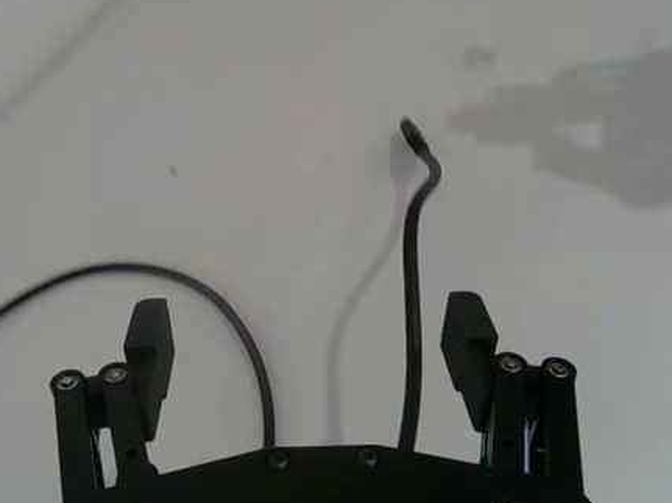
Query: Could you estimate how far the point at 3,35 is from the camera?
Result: 425 mm
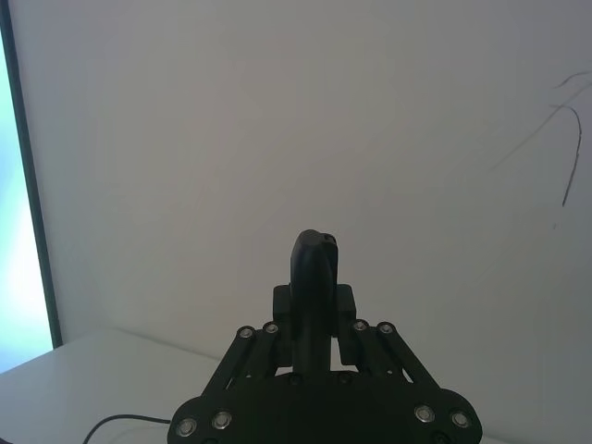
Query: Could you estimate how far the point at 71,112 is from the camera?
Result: 709 mm
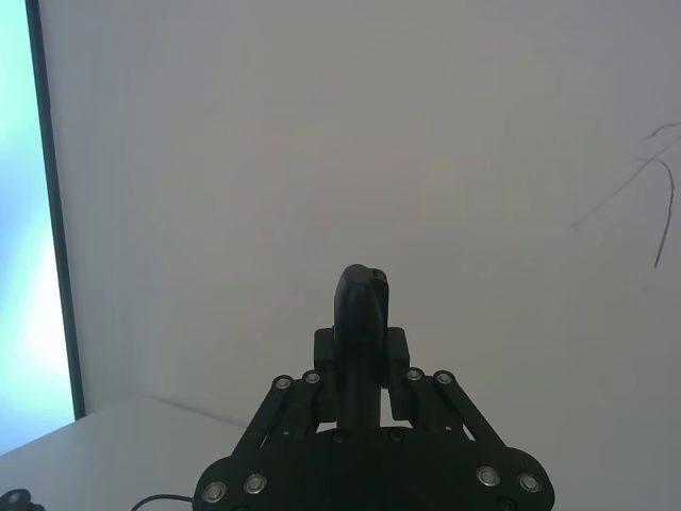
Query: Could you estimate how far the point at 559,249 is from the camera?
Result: 444 mm
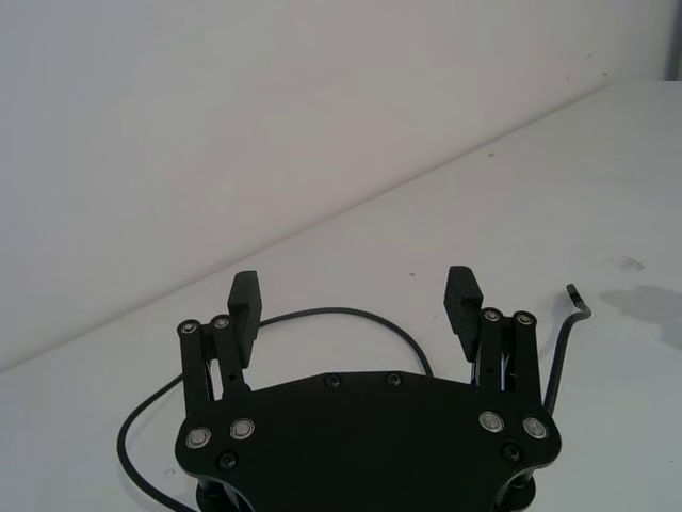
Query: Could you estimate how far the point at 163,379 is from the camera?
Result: 397 mm
